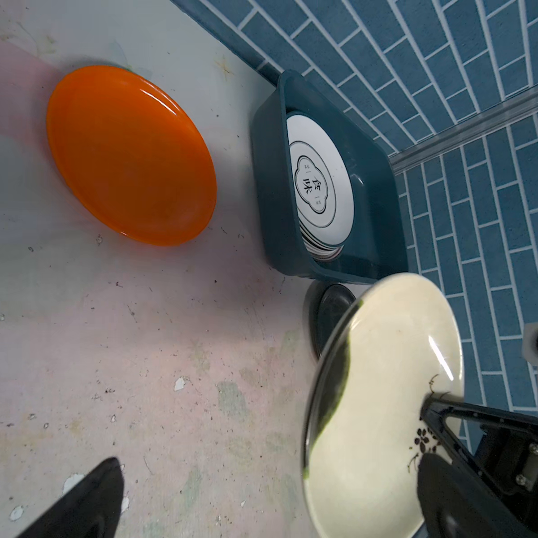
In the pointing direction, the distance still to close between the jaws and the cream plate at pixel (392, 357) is 88 mm.
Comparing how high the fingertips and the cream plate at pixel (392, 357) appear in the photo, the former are lower.
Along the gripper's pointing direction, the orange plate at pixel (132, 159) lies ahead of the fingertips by 244 mm.
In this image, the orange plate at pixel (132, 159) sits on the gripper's left.
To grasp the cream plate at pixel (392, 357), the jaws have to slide right.
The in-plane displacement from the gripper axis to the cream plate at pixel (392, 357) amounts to 78 mm right and 29 mm down.
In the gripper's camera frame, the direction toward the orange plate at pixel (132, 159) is up.
